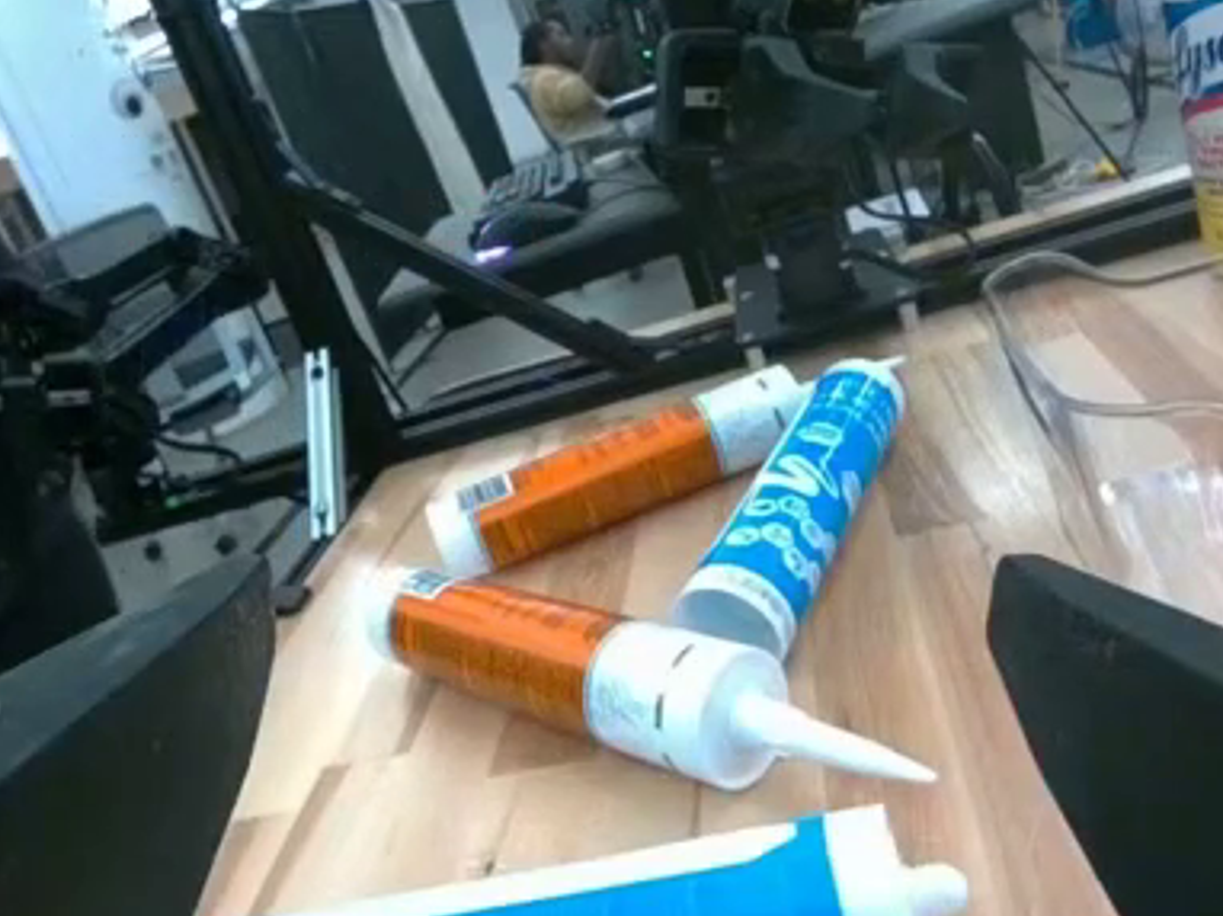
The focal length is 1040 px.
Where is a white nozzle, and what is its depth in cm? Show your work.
Pixel: (769, 722)
Edges: (736, 712), (933, 778)
Apparent span = sqrt((933 - 736)^2 + (778 - 712)^2) = 208 px
Actual span: about 6.4 cm
Distance from the camera = focal length * actual span / apparent span = 1040 * 6.4 / 208 = 32.0 cm
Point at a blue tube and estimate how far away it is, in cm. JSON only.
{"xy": [747, 597], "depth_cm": 39.7}
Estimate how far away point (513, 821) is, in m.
0.389
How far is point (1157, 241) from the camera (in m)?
0.683
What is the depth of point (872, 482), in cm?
53.1
